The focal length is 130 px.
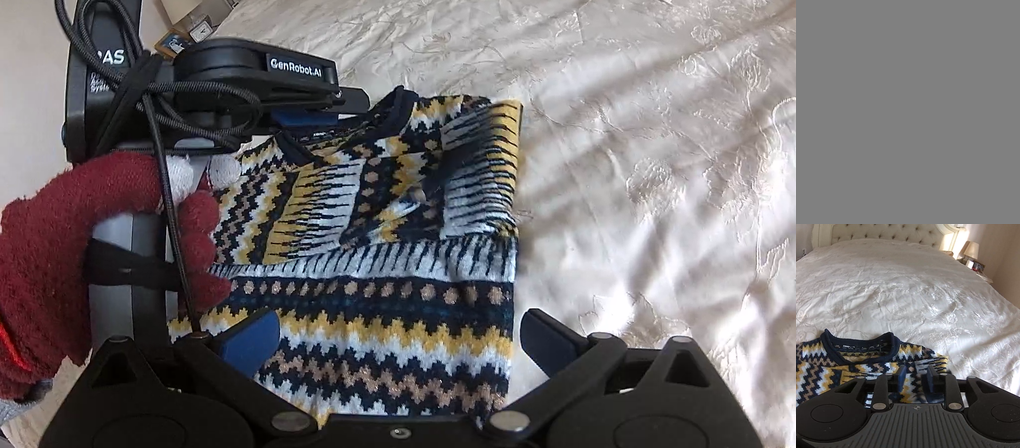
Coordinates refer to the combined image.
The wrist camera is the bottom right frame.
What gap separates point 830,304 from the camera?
0.372 m

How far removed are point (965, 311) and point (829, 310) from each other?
0.510 meters

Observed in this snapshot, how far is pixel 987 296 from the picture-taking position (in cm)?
67.1

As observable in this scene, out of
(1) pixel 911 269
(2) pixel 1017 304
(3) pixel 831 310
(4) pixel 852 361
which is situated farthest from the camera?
(2) pixel 1017 304

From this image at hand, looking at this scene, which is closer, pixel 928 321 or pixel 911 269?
pixel 928 321

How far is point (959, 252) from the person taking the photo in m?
1.399

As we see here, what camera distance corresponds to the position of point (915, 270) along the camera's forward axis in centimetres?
72.1

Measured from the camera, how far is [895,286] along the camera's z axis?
52.3 centimetres

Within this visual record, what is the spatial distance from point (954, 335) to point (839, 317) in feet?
1.152

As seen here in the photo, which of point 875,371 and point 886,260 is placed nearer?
point 875,371

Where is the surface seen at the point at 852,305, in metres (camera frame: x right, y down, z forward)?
(-0.185, -0.101, 0.385)

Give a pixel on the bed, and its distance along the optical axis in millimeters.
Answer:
[918, 292], 517 millimeters

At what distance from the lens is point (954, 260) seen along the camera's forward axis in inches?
41.95

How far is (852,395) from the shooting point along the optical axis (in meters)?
0.068

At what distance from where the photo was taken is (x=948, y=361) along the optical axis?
303mm

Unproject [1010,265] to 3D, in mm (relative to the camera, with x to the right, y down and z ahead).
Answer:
(1527, -1095, 1232)

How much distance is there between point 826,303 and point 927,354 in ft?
1.219

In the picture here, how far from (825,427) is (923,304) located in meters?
0.459
